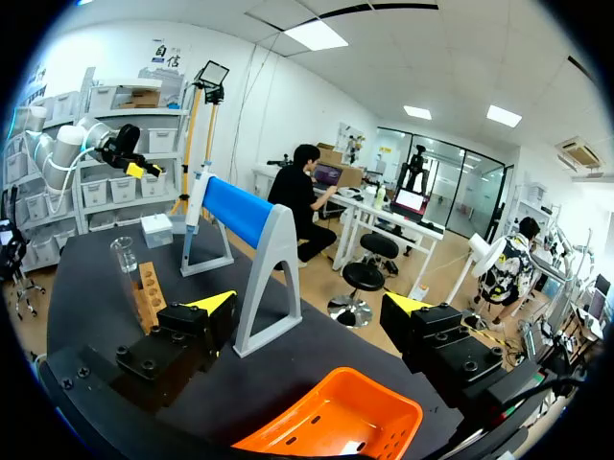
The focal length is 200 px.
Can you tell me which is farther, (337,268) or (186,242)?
(337,268)

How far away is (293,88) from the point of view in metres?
2.795

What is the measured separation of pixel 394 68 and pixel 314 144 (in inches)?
82.42

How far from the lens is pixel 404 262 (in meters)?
2.531

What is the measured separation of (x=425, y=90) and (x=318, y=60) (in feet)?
5.968

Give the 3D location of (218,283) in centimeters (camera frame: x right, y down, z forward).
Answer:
(-23.9, 15.4, 47.0)

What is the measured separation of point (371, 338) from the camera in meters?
1.255

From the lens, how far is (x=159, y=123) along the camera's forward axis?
1.553 metres

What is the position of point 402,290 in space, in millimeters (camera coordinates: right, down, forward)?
(970, 709, 1905)

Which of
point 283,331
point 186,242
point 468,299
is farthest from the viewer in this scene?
point 468,299

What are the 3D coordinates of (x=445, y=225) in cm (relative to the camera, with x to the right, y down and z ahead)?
(363.4, 5.0, 459.1)

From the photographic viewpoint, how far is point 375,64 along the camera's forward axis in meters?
2.165

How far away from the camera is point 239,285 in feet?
1.592

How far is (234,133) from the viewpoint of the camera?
240.6 centimetres

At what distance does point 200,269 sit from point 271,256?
34.4cm

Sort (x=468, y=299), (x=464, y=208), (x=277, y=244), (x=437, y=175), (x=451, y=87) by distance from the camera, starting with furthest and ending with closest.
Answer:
(x=437, y=175)
(x=464, y=208)
(x=451, y=87)
(x=468, y=299)
(x=277, y=244)

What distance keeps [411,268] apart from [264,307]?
2433mm

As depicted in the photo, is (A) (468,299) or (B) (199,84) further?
(A) (468,299)

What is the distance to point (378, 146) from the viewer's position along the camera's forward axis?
559.3cm

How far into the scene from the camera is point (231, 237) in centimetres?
230.8

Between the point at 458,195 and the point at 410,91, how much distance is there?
3.087 m

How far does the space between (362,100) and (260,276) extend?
16.386ft
